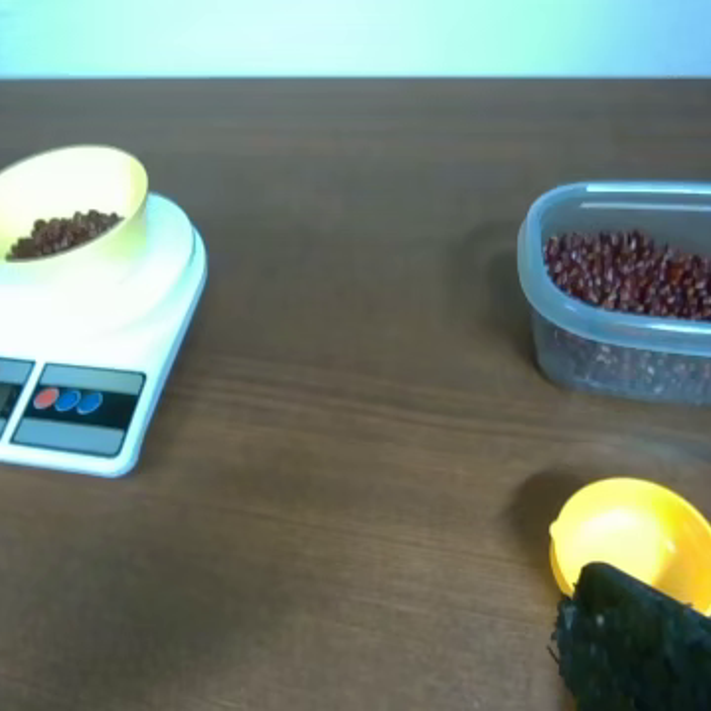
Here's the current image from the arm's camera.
fingertips to the bowl @ <631, 526>, forward component along the approach axis only? A rough figure will do.
around 16 centimeters
How far would the fingers have to move in a straight line to touch the scale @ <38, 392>? A rough figure will do.
around 31 centimeters
is the gripper right of the bowl @ <631, 526>
nope
